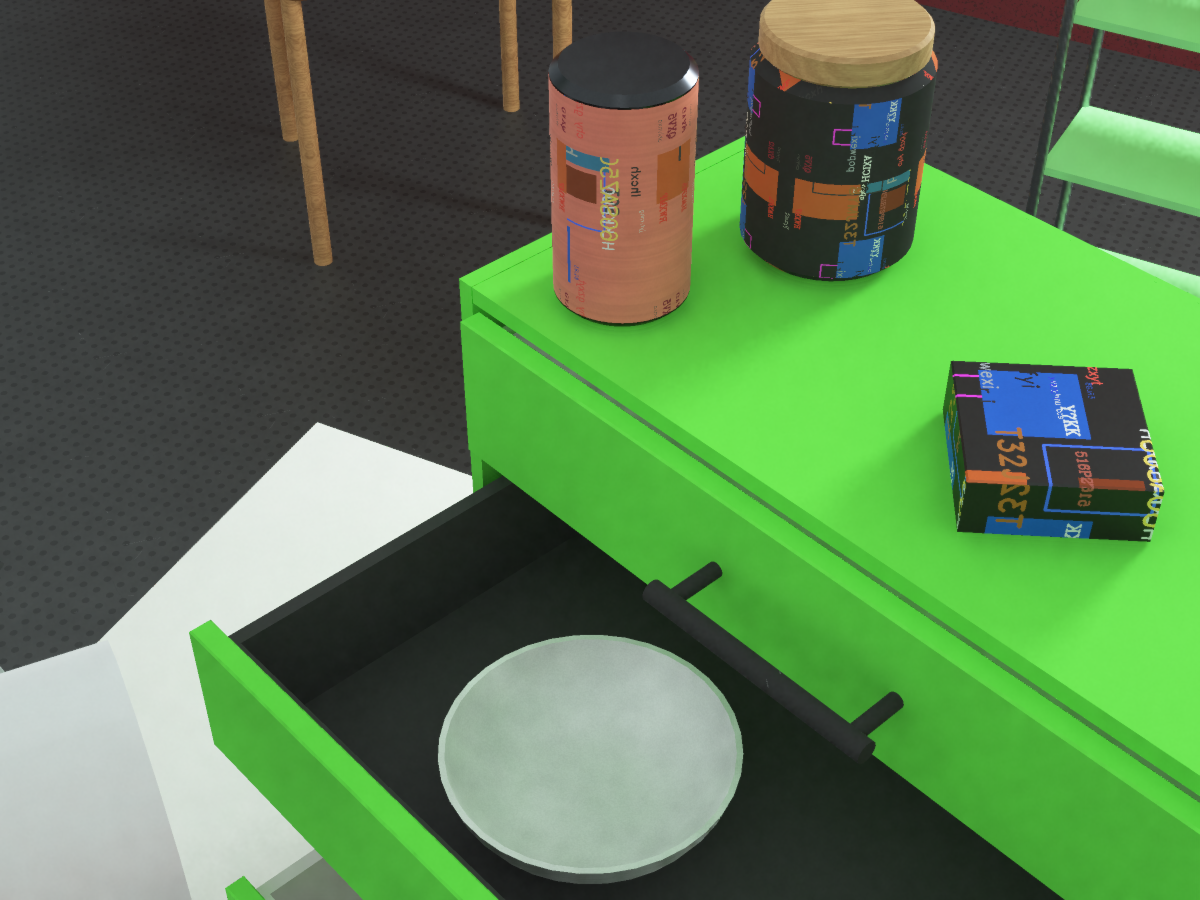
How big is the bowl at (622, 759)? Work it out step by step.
True size ≈ 14.1 cm
Edges: (438, 759), (742, 759)
Apparent size = 742 - 438 = 304 px
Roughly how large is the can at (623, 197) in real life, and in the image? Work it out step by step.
True size ≈ 13.4 cm
Edges: (623, 31), (623, 326)
Apparent size = 326 - 31 = 295 px
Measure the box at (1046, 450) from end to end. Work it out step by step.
True size ≈ 8.2 cm
Edges: (947, 446), (1154, 455)
Apparent size = √((1154 - 947)² + (455 - 446)²) = 207 px
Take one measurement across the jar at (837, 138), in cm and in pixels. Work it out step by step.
True size ≈ 8.5 cm
Edges: (745, 133), (926, 144)
Apparent size = √((926 - 745)² + (144 - 133)²) = 181 px
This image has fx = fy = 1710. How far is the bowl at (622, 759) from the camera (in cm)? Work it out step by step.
Depth = focal length × true size / apparent size = 1710 × 14.1 / 304 = 79.3 cm
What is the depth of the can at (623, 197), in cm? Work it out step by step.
Depth = focal length × true size / apparent size = 1710 × 13.4 / 295 = 77.7 cm
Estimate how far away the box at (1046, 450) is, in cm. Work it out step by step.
Depth = focal length × true size / apparent size = 1710 × 8.2 / 207 = 67.7 cm
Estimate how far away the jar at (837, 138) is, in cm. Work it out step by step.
Depth = focal length × true size / apparent size = 1710 × 8.5 / 181 = 80.3 cm
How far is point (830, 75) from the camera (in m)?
0.762
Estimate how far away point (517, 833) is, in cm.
80.7
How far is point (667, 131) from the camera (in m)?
0.741
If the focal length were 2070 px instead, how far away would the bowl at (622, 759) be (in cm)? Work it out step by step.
Depth = focal length × true size / apparent size = 2070 × 14.1 / 304 = 96.0 cm
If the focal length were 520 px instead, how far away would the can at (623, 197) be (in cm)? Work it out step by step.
Depth = focal length × true size / apparent size = 520 × 13.4 / 295 = 23.6 cm
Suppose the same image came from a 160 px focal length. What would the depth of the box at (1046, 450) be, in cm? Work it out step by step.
Depth = focal length × true size / apparent size = 160 × 8.2 / 207 = 6.3 cm
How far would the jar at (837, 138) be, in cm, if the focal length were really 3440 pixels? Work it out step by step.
Depth = focal length × true size / apparent size = 3440 × 8.5 / 181 = 161.5 cm
